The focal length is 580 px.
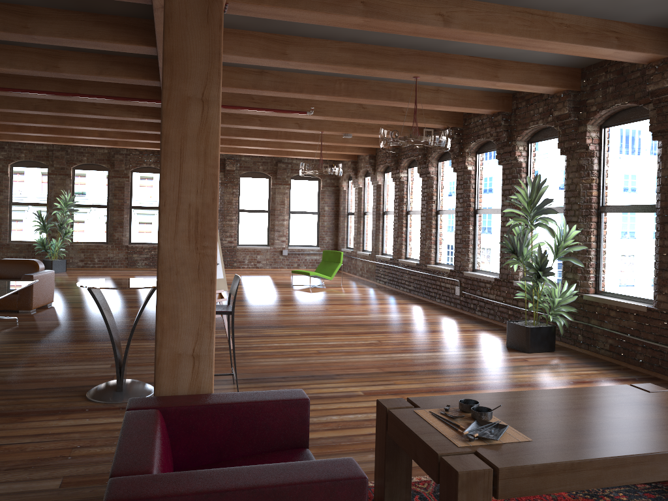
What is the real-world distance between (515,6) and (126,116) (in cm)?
691

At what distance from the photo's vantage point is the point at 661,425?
273 centimetres

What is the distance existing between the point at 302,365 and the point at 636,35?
4.50 m

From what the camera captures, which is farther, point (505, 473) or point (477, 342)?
point (477, 342)

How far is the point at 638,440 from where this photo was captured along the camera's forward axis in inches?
99.7

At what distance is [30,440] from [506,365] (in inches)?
176

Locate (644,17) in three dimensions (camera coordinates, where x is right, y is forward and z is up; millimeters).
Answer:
(2813, 5229, 1863)

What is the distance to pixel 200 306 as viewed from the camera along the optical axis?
9.58ft

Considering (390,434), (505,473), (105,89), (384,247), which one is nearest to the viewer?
(505,473)

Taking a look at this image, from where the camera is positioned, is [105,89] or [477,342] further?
[105,89]

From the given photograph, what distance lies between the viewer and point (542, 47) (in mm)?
5328

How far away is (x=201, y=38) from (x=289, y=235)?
14.2m

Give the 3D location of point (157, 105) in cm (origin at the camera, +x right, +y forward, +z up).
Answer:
(-262, 859, 176)

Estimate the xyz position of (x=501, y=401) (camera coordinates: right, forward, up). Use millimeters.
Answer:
(878, 3032, -932)

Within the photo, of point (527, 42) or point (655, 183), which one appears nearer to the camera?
point (527, 42)

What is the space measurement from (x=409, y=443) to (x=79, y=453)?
219 cm

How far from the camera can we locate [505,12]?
16.5ft

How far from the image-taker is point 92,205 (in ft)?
51.3

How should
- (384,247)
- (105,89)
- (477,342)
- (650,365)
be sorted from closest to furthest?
(650,365), (477,342), (105,89), (384,247)

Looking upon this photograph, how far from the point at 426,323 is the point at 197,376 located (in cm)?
605

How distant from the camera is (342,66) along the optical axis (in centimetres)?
617

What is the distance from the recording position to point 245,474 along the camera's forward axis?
1979 mm

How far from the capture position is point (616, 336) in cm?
635
